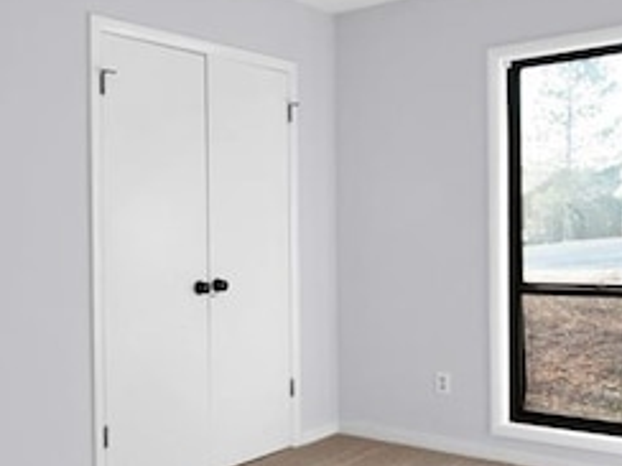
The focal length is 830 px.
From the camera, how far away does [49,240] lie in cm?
339

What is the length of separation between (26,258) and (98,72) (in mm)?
873

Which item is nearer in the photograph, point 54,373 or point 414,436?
point 54,373

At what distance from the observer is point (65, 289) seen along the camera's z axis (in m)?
3.44

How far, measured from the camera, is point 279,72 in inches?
180

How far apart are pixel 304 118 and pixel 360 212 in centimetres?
64

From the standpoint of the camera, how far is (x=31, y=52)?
3.35 metres

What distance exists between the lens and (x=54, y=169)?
342 cm

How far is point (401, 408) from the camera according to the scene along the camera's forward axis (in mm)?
4693

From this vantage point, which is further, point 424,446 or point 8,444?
point 424,446

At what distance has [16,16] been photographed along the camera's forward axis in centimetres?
329

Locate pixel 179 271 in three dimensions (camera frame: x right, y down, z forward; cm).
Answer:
(-63, 19, 398)

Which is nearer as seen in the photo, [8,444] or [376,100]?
[8,444]

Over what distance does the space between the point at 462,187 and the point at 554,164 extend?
0.49m

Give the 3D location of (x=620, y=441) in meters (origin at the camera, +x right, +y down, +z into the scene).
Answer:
(1.48, 1.00, 3.94)

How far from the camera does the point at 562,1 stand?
13.4 feet

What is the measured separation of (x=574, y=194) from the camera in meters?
4.20

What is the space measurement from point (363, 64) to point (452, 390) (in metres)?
1.93

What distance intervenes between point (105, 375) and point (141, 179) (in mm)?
901

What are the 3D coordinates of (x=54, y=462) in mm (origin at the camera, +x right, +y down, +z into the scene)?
(-1055, 945, 3381)

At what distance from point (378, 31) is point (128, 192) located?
1876mm
